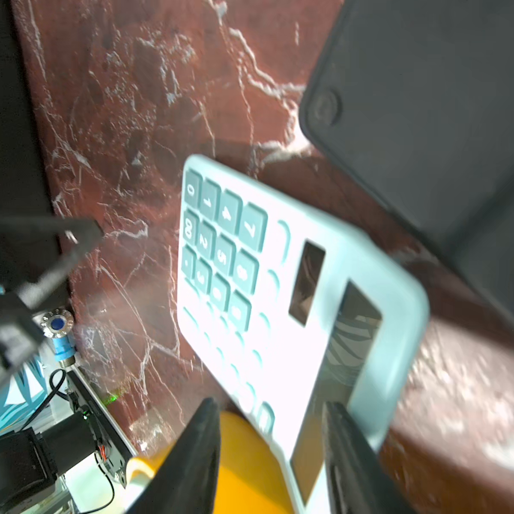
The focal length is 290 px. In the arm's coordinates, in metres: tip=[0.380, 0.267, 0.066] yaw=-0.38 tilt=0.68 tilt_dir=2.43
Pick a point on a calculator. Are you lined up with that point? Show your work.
Calculator: at (303, 313)
Spot straight below the gripper: (313, 373)
Error right in the image ≈ -0.007 m
Error up in the image ≈ 0.022 m
Image right, in the arm's axes = (cos(yaw), sin(yaw)) = (cos(-0.38), sin(-0.38)) = (0.929, -0.371)
Image up, in the arm's axes = (-sin(yaw), cos(yaw)) = (0.371, 0.929)
Move = error right × image right + error up × image up = -0.007 × (0.929, -0.371) + 0.022 × (0.371, 0.929) = (0.002, 0.023) m
Target = tip + move = (0.380, 0.267) + (0.002, 0.023) = (0.382, 0.290) m
Distance to move = √(0.002² + 0.023²) = 0.023 m
Lined up (within 0.02 m)? 0.023 ≥ 0.02, so no
